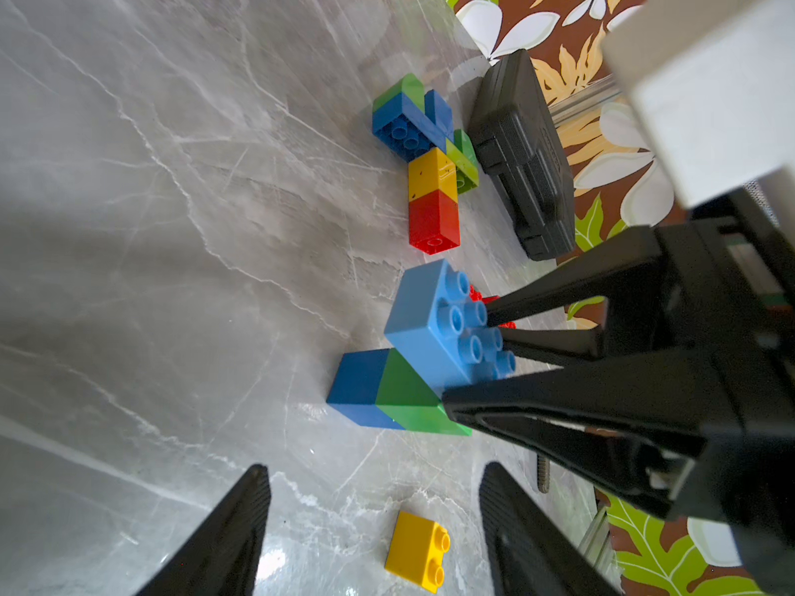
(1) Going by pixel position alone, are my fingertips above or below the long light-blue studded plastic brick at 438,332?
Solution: Below
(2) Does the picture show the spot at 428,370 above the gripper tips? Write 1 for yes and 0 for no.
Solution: 1
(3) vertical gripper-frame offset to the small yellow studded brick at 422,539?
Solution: Down: 0.129 metres
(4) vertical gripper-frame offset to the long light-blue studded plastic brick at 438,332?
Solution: Up: 0.027 metres
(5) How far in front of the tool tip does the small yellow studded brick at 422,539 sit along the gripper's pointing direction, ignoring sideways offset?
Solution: 0.057 metres
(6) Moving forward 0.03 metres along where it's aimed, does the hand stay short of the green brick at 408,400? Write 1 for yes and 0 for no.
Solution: 1
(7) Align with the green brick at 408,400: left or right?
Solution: Right
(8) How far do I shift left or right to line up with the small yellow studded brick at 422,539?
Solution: Right: 0.029 metres
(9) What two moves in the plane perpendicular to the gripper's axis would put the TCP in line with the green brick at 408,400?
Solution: Right: 0.016 metres, then down: 0.025 metres
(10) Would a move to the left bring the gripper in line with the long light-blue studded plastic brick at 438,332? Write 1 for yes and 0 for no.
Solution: 0
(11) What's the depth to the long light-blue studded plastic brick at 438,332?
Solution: 0.112 metres
